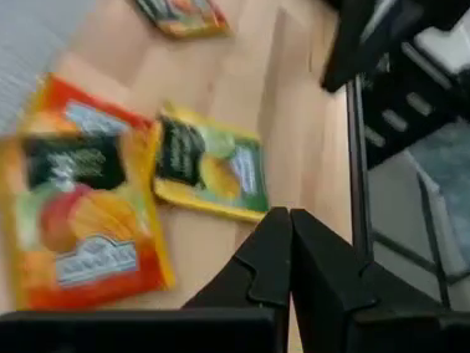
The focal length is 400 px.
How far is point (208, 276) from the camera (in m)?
0.203
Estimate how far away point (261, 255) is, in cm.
7.6
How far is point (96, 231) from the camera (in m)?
0.171
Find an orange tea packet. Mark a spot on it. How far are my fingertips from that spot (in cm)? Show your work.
Where the fingertips would meet: at (295, 230), depth ≈ 11.0 cm
Orange tea packet: at (82, 226), depth ≈ 16.8 cm
Forward = object depth - fingertip depth = 16.8 - 11.0 = 5.8 cm
Right of the fingertips ≈ -8.4 cm
Down from the fingertips ≈ 0.9 cm
Total distance = sqrt(forward^2 + right^2 + down^2) = sqrt(5.8^2 + (-8.4)^2 + 0.9^2) = 10.2 cm
